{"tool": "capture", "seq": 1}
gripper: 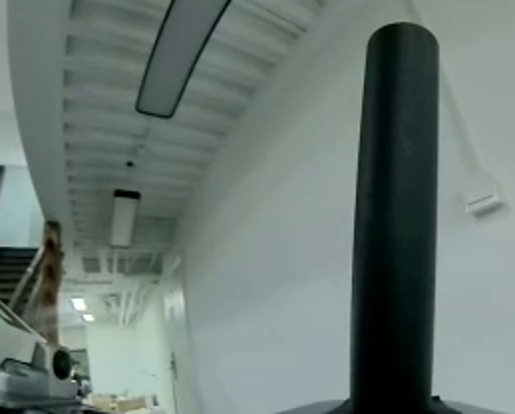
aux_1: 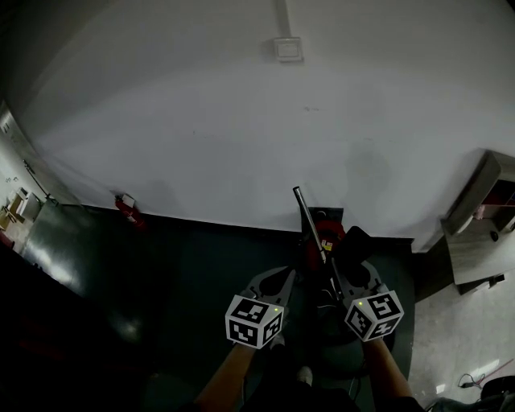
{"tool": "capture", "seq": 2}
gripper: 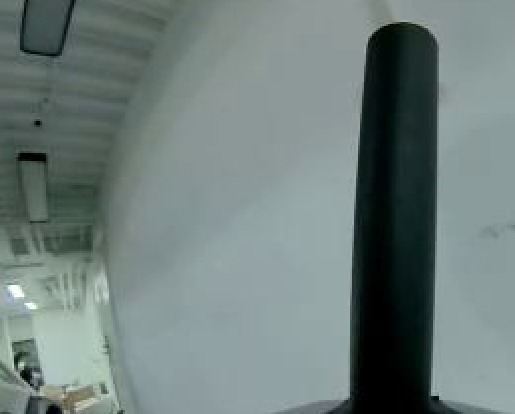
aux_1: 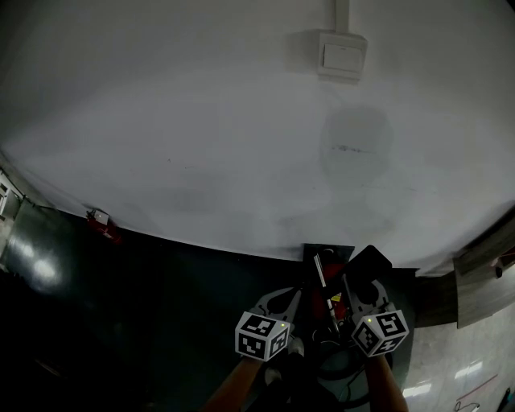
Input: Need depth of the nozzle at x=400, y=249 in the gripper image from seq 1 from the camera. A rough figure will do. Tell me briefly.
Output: 8 cm, roughly.
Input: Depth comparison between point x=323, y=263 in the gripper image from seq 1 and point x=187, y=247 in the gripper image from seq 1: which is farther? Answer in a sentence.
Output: The farther one is point x=187, y=247 in the gripper image from seq 1.
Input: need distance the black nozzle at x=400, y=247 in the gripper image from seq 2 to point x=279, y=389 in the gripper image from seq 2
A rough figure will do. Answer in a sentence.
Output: It's about 72 cm.
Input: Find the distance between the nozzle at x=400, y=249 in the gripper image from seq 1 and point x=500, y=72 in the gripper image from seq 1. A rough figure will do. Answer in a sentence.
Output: They're about 81 cm apart.
